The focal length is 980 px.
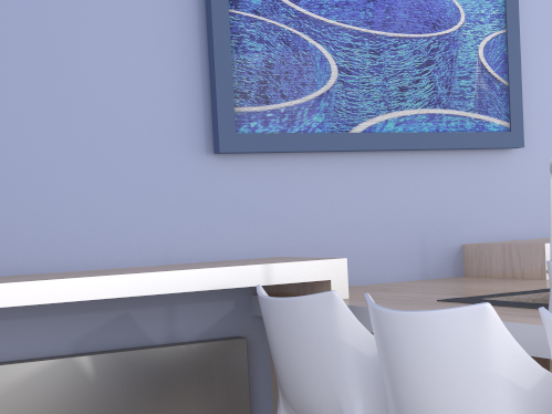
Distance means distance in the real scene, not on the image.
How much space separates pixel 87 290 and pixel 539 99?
6.86 ft

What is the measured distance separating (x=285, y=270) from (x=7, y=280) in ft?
2.56

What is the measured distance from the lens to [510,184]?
3796 mm

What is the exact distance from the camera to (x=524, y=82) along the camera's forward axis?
12.6 ft

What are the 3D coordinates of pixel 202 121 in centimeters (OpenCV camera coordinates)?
(-24, -28, 326)

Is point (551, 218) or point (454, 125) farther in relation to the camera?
point (454, 125)

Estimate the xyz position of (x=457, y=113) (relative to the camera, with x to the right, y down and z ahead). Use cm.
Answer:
(66, -34, 361)

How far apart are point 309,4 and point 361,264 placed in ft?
2.99

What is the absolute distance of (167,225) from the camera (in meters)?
3.19

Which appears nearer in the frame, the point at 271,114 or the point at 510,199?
the point at 271,114

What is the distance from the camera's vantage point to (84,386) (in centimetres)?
297

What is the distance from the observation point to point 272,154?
11.0 feet

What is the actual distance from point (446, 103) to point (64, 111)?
1.38m

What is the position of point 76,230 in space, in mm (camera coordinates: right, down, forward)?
(-618, 75, 3060)

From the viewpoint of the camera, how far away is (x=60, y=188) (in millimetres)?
3045

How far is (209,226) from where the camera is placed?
3252 mm

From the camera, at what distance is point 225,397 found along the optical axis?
3.16 meters

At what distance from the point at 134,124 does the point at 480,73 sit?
1332mm

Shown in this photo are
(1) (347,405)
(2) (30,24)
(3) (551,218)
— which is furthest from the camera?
(2) (30,24)

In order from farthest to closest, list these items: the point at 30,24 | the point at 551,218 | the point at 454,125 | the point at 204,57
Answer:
1. the point at 454,125
2. the point at 204,57
3. the point at 30,24
4. the point at 551,218

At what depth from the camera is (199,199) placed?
3.24m

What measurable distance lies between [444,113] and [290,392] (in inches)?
58.3

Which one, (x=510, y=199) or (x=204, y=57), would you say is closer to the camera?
(x=204, y=57)
